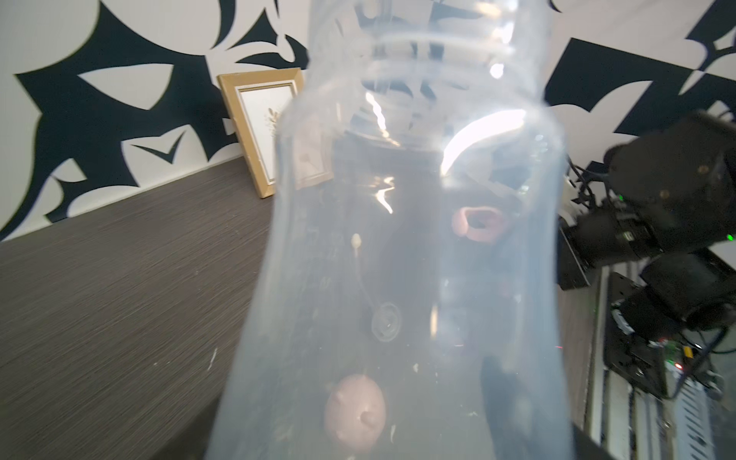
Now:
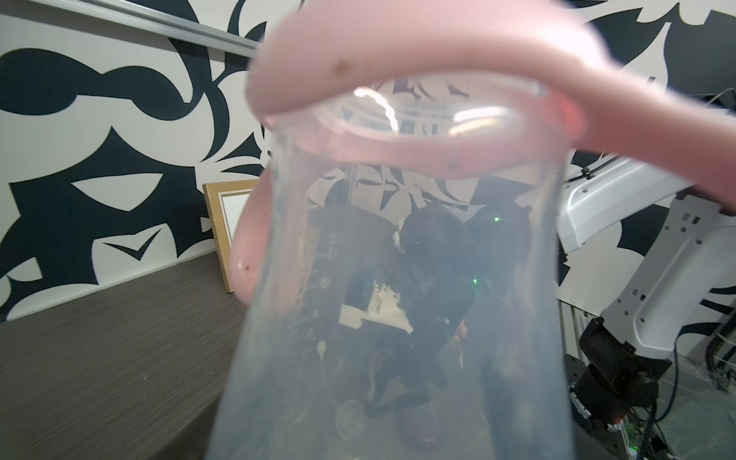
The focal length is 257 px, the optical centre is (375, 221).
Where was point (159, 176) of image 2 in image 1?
[169, 68]
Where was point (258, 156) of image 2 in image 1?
[274, 42]
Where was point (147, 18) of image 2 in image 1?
out of view
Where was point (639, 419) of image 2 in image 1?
[685, 339]
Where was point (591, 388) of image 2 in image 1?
[641, 308]
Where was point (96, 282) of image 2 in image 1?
[136, 184]
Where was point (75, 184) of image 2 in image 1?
[83, 77]
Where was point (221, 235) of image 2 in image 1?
[245, 137]
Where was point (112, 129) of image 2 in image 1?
[101, 4]
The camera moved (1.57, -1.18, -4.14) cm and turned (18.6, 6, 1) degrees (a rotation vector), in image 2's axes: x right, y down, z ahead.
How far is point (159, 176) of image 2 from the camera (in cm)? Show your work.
Match in image 1: (169, 68)
Lens distortion: small, but non-square pixels can throw off triangulation
Depth ≈ 49.2 cm
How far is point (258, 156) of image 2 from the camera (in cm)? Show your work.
Match in image 1: (274, 42)
Lens distortion: small, but non-square pixels can throw off triangulation
Depth ≈ 66.3 cm
